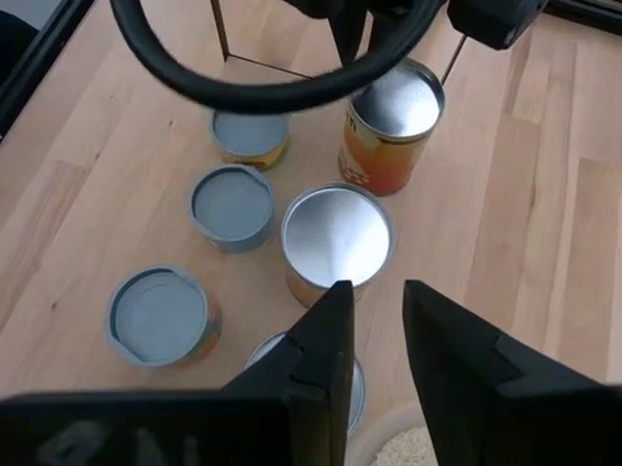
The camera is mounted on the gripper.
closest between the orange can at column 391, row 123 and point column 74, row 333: The orange can at column 391, row 123.
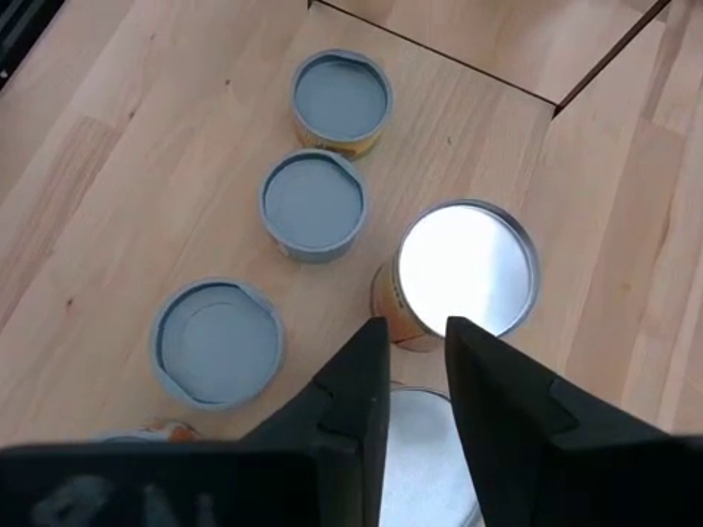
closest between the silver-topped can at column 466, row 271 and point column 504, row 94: The silver-topped can at column 466, row 271.
